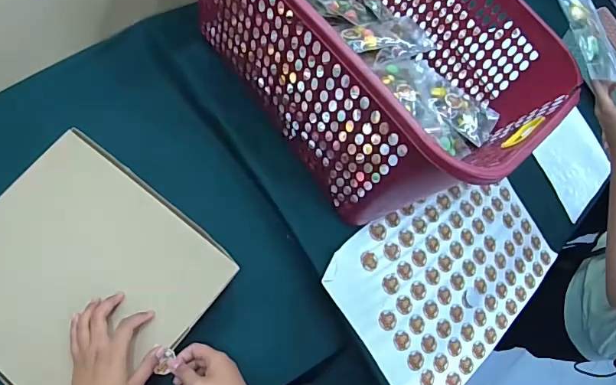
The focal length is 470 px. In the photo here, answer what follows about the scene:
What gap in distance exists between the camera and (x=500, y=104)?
782mm

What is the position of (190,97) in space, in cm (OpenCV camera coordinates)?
(-18.8, -15.7, 74.2)

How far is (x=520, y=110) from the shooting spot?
740mm

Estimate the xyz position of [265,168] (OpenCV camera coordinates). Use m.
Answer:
(-0.066, -0.038, 0.738)

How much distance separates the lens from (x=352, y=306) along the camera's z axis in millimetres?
690

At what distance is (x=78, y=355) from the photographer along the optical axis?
0.46 meters

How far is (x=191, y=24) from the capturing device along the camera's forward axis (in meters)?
0.81

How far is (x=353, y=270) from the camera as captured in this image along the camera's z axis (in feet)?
2.33

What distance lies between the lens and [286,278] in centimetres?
68.3

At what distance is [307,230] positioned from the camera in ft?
2.36

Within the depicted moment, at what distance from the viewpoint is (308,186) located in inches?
29.26
